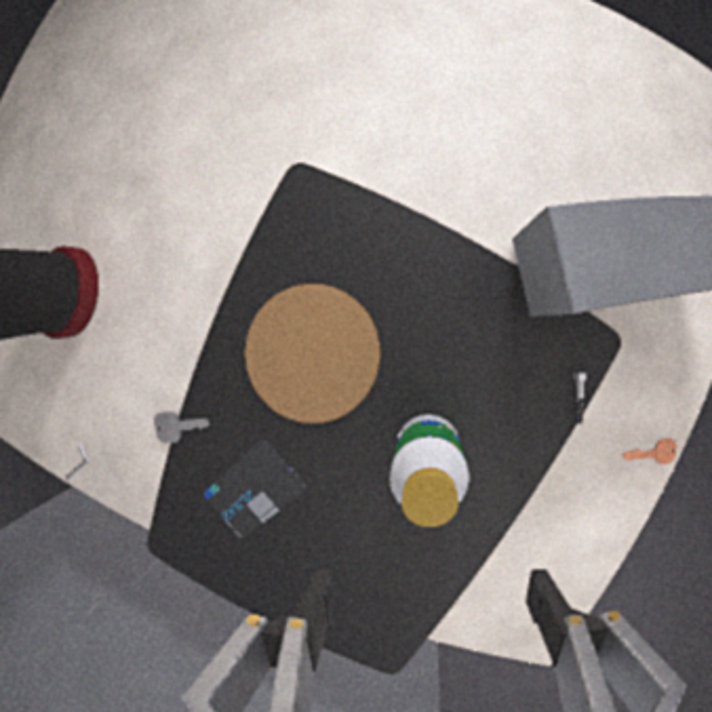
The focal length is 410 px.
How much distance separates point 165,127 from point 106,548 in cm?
76.1

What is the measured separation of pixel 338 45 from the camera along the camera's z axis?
0.292 metres

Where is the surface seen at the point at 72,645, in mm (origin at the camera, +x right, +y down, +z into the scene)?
(-471, 412, 426)

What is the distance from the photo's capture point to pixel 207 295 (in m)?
0.325

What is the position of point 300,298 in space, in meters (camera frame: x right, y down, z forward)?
(-0.042, -0.044, 0.306)

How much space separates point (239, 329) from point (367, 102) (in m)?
0.209

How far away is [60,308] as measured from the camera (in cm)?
30.5

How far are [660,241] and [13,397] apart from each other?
61.9 centimetres

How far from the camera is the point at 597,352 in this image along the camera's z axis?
0.907 ft

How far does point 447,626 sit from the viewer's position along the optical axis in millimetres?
316

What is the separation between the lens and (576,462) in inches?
11.30

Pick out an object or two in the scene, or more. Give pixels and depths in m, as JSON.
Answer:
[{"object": "card", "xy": [253, 489], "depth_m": 0.329}, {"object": "bolt", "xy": [580, 394], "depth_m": 0.274}, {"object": "coaster", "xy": [312, 352], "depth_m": 0.308}, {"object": "bottle", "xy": [428, 470], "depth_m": 0.207}, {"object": "key", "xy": [658, 451], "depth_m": 0.271}, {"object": "block", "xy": [630, 251], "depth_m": 0.185}]

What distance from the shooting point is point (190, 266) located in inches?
12.84

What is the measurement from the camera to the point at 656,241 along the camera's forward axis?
0.181 metres

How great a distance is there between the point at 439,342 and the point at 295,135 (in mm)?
204
